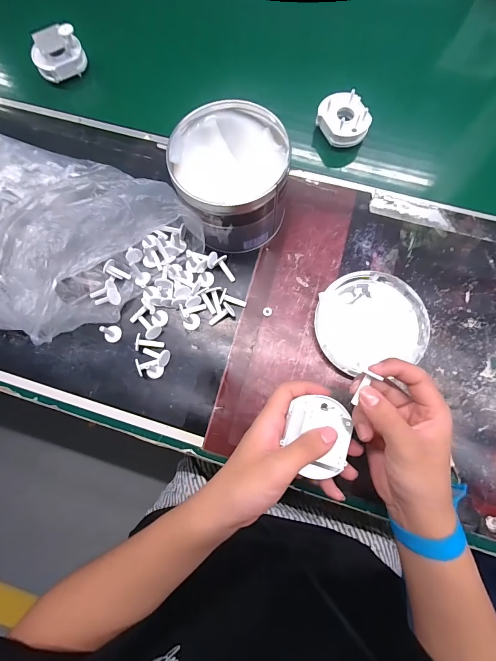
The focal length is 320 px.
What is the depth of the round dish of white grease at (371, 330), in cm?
38.6
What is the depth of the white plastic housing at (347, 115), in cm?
43.2
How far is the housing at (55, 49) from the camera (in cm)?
46.9
